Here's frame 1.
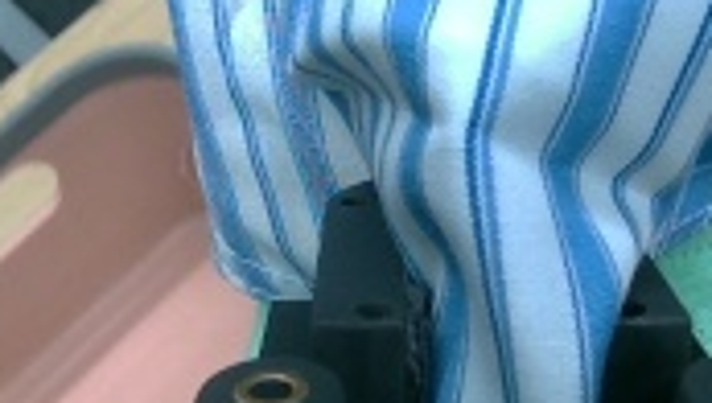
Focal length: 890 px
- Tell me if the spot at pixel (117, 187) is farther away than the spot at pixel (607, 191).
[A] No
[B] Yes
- B
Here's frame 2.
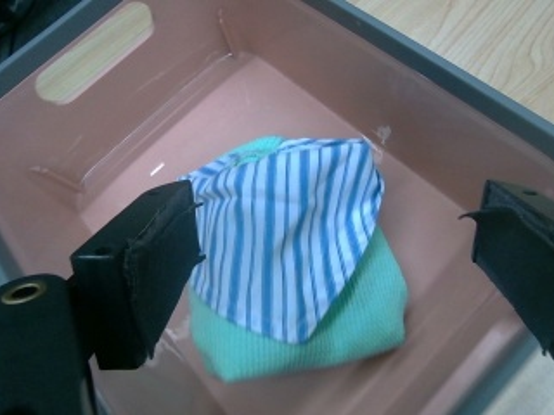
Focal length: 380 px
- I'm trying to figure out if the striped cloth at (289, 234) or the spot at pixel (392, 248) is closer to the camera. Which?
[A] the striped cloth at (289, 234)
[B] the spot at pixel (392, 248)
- A
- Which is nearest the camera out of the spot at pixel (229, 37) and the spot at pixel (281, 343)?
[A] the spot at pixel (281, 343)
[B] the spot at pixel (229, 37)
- A
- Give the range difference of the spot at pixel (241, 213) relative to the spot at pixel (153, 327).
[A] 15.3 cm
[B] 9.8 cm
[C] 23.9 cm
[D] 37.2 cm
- B
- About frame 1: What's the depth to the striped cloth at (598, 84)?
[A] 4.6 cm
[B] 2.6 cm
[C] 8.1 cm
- C
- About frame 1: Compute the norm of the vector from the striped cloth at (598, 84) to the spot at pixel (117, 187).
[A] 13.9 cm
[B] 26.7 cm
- B
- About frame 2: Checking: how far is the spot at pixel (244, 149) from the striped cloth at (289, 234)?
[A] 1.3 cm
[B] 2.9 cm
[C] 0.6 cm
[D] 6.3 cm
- D
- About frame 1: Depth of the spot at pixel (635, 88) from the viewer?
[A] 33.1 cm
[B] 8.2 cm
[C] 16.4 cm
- B
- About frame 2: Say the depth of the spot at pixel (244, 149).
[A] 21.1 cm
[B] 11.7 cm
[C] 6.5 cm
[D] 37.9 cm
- A
